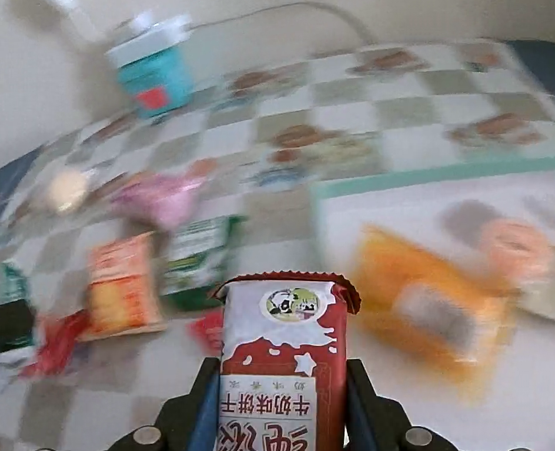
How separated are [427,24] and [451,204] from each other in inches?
13.78

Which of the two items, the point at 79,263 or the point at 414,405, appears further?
the point at 79,263

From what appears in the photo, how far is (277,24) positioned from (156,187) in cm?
31.3

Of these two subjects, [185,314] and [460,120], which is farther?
[460,120]

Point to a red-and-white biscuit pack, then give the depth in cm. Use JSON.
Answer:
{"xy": [281, 381], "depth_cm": 10.0}

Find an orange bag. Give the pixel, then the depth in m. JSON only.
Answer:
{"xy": [430, 304], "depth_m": 0.167}

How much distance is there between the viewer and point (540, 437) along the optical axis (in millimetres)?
139

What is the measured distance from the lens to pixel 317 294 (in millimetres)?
113

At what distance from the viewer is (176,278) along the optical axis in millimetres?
255

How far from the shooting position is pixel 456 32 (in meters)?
0.443

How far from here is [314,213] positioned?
0.293 m

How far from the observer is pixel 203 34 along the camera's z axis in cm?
47.7

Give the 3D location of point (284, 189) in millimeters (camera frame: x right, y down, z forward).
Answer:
(7, -32, 321)

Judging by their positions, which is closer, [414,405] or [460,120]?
[414,405]

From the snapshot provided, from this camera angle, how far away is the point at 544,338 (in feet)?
0.573

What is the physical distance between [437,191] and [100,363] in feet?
0.993

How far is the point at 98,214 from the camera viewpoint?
1.263 ft

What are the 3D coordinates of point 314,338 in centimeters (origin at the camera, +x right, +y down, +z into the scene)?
(1.1, 3.4, 10.6)

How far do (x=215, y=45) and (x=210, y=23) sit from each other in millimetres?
37
